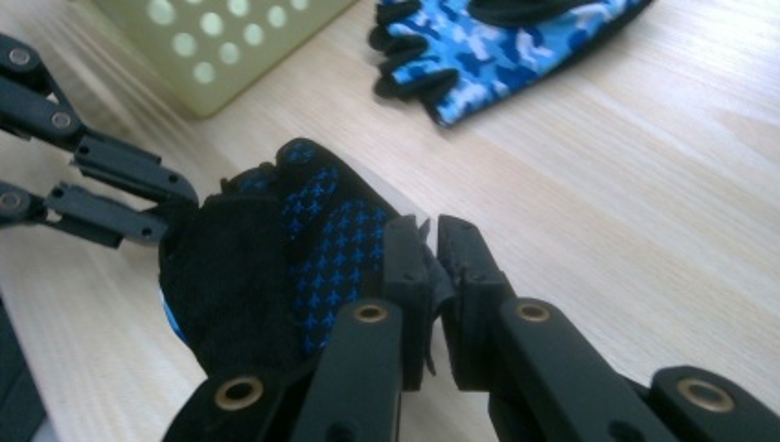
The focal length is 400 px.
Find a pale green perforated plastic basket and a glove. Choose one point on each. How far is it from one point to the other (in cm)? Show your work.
Pale green perforated plastic basket: at (212, 41), depth ≈ 17.9 cm
Glove: at (271, 253), depth ≈ 13.4 cm
Offset in the image plane ≈ 10.0 cm
Depth offset = 17.9 - 13.4 = 4.5 cm
Straight-line distance = sqrt(offset in the image plane^2 + depth offset^2) = sqrt(10.0^2 + 4.5^2) = 11.0 cm
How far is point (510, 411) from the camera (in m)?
0.064
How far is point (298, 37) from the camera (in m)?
0.212
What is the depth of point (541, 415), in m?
0.051
